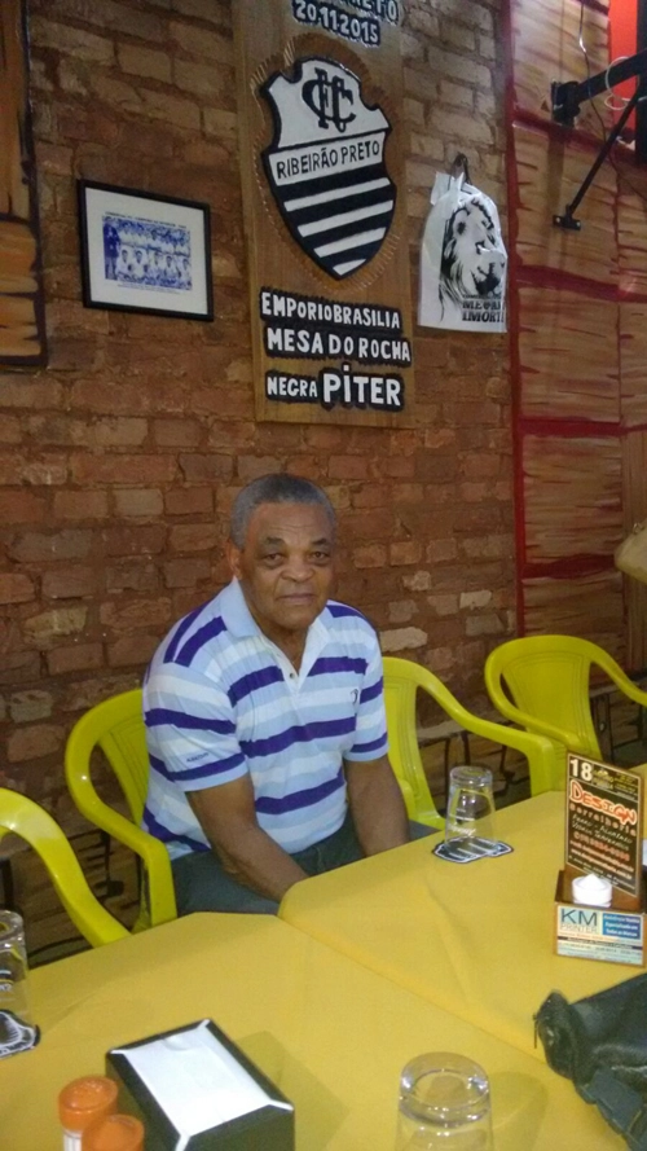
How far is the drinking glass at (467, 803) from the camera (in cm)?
165.2
